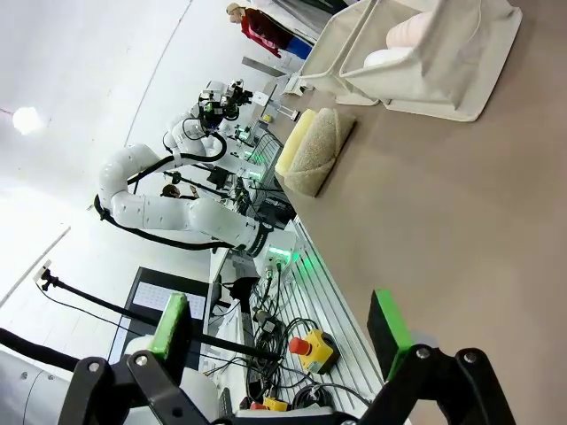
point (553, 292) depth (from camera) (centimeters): 20.2
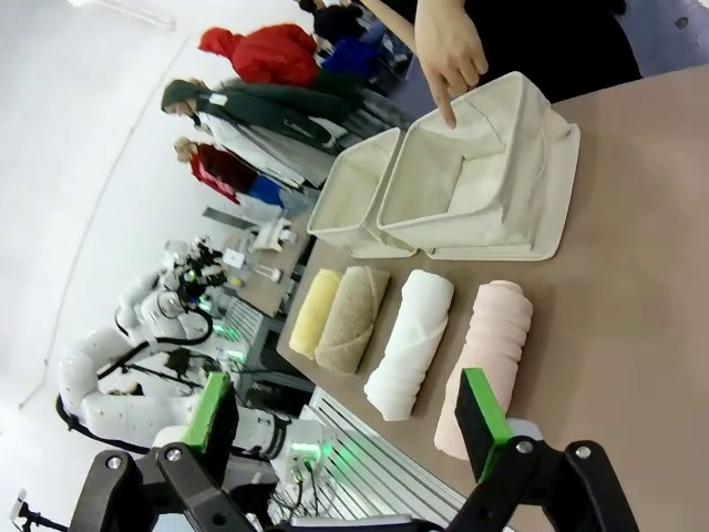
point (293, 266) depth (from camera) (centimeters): 213.8
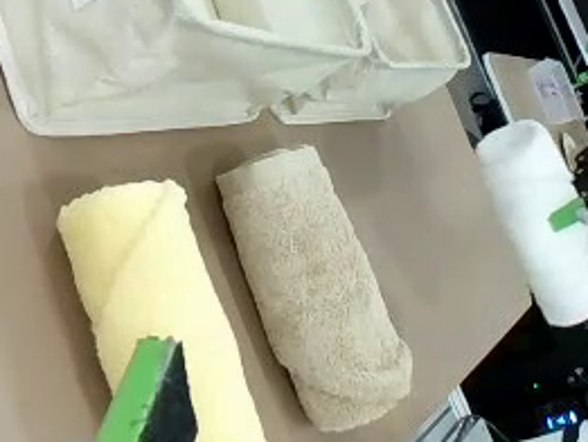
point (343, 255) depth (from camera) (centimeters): 59.6
